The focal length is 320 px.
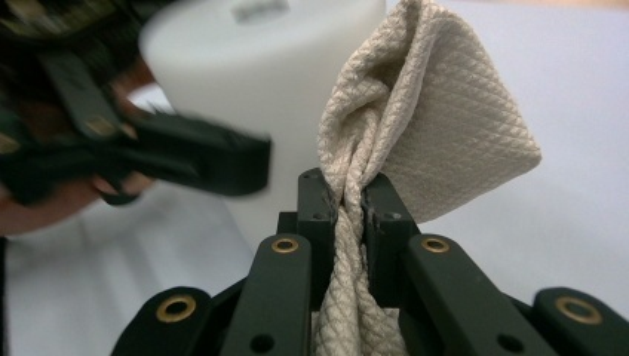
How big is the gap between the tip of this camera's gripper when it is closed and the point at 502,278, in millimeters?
92

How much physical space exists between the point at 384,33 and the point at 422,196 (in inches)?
2.52

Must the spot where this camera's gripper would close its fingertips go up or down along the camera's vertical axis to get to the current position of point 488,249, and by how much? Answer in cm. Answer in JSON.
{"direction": "down", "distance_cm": 2.7}

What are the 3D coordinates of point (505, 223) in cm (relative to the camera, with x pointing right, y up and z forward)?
(9.9, -2.3, 16.5)

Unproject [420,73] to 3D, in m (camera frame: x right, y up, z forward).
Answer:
(0.028, 0.027, 0.083)

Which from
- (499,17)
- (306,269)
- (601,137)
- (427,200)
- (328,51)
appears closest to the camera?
(306,269)

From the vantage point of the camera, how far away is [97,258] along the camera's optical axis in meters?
0.214

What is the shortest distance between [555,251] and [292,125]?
0.452 feet

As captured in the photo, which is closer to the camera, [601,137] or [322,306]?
[322,306]

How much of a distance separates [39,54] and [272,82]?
0.285 feet

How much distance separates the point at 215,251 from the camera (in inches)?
7.71

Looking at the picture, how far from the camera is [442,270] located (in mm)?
63

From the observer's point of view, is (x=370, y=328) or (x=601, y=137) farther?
(x=601, y=137)

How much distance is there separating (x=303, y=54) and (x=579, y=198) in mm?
163

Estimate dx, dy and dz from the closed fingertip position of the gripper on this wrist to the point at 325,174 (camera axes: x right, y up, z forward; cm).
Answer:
(-0.5, 1.0, -1.8)

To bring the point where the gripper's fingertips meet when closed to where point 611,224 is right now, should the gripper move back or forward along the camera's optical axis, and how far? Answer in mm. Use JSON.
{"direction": "forward", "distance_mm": 40}

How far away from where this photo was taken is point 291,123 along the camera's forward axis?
0.105m

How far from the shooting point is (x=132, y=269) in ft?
0.660

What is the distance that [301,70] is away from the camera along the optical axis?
0.100 metres

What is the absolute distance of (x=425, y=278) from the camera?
0.203ft

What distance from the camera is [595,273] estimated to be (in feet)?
0.455

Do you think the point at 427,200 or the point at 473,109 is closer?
the point at 473,109

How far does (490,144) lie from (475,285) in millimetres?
53

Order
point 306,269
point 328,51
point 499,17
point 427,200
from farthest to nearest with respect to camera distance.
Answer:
point 499,17
point 427,200
point 328,51
point 306,269

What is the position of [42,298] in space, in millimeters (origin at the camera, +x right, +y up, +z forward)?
(-170, -76, 201)

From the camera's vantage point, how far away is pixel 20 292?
209mm

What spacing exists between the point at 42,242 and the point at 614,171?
0.375 meters
